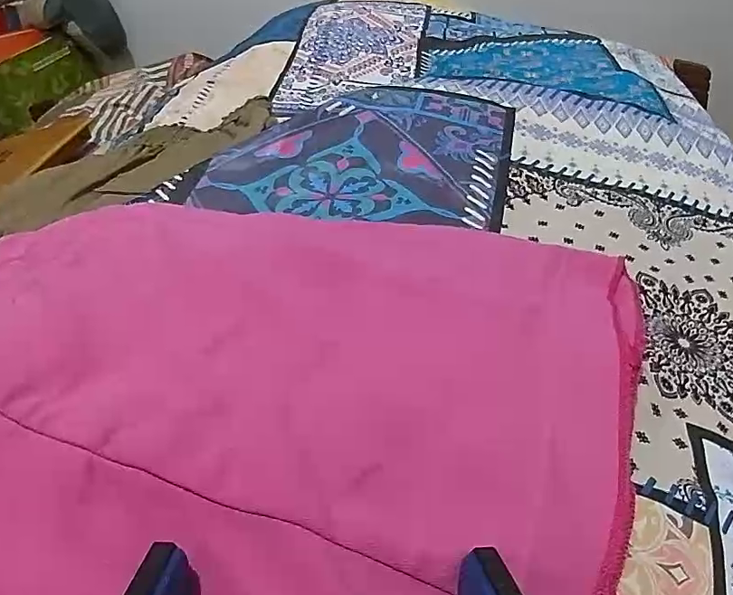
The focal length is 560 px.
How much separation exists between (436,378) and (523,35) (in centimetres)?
65.6

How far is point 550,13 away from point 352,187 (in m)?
1.396

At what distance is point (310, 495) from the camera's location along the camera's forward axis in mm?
123

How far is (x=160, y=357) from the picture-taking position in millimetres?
157

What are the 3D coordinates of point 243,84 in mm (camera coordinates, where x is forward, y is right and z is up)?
(679, -149, 282)

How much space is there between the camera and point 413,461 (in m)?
0.136

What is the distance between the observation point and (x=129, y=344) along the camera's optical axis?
0.527ft

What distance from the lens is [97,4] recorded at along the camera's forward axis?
148.9cm

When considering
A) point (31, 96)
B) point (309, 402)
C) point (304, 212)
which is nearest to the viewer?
point (309, 402)

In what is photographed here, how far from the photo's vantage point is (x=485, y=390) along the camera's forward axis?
0.166 m

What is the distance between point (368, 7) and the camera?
30.78 inches

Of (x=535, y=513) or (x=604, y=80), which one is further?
(x=604, y=80)

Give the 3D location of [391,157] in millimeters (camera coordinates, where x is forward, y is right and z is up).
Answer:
(378, 18, 97)

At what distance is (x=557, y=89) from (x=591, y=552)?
1.356ft

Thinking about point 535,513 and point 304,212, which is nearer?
point 535,513

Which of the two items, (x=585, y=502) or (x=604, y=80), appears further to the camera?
(x=604, y=80)

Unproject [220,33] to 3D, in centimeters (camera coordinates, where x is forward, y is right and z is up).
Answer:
(161.4, -43.5, 87.1)

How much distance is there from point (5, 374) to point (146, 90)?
42.63 inches

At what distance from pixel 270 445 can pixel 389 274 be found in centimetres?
9.2

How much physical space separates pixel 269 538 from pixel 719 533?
6.30 inches

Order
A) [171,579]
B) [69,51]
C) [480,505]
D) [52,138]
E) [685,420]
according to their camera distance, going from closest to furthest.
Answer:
[171,579], [480,505], [685,420], [52,138], [69,51]

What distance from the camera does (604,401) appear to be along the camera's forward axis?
0.176m

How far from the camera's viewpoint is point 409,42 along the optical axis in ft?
2.274
